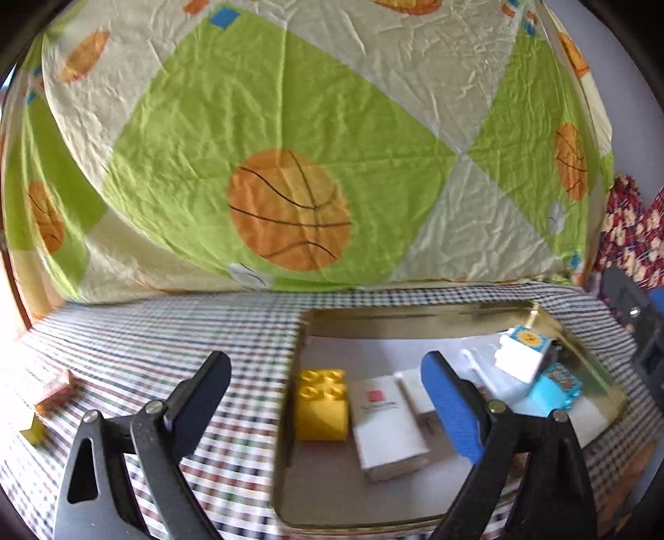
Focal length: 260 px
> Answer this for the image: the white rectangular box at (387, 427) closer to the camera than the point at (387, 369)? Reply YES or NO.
YES
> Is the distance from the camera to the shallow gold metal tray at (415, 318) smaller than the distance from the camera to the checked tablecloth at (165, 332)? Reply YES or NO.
YES
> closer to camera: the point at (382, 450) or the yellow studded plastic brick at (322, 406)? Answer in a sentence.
Comparing the point at (382, 450) with the yellow studded plastic brick at (322, 406), the nearer to the camera is the point at (382, 450).
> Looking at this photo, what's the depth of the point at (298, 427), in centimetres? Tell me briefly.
The point at (298, 427) sits 14.0 cm from the camera.
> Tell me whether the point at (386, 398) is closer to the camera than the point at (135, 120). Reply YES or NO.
YES
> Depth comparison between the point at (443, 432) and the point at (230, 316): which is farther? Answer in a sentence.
Between the point at (443, 432) and the point at (230, 316), the one lying at greater depth is the point at (230, 316).
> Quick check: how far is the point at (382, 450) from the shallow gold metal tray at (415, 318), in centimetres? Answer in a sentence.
The 3D distance between the point at (382, 450) and the shallow gold metal tray at (415, 318) comes to 15.2 cm.
